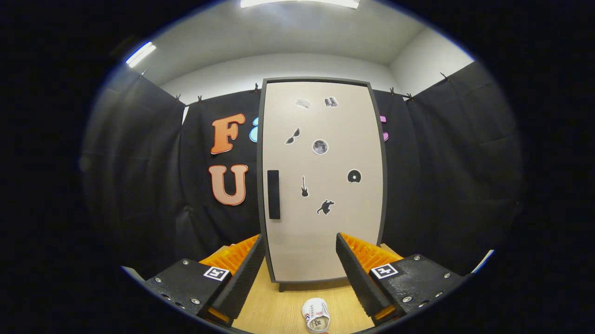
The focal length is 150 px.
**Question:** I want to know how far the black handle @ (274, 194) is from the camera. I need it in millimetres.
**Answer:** Depth: 354 mm.

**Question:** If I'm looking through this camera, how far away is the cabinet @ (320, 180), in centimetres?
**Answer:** 38.2 cm, roughly.

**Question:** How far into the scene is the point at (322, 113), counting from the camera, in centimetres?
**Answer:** That's 38.4 cm.

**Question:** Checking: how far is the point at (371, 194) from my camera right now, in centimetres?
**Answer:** Maybe 38.4 cm.

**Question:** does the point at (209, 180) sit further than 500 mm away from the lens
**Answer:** yes

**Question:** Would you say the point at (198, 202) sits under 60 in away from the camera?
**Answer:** yes

